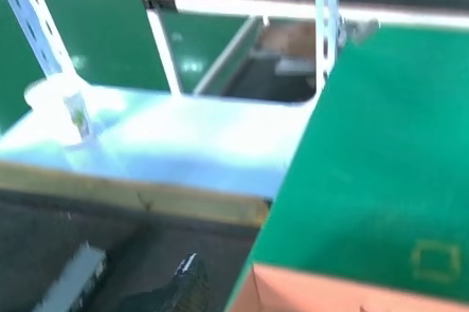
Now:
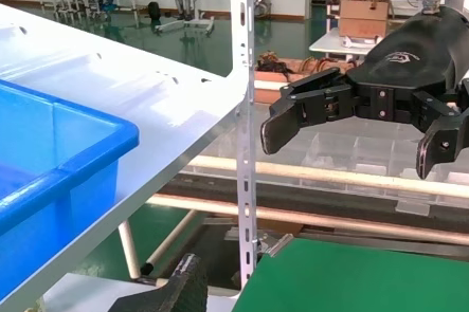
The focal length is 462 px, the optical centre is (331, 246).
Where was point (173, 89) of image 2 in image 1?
out of view
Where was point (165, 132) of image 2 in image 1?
out of view
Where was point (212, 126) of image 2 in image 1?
out of view
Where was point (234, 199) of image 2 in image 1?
out of view
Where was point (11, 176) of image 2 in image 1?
out of view
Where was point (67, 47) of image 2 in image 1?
out of view
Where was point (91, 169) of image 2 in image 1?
out of view
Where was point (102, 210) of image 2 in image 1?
out of view
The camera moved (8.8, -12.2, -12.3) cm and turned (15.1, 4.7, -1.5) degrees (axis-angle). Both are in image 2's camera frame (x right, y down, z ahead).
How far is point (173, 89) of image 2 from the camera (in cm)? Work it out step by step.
Same point in image 1: out of view, so can't triangulate
Depth by eye ~ 60.3 cm
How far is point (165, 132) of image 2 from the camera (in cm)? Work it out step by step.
Same point in image 1: out of view, so can't triangulate
Depth by eye ~ 50.4 cm
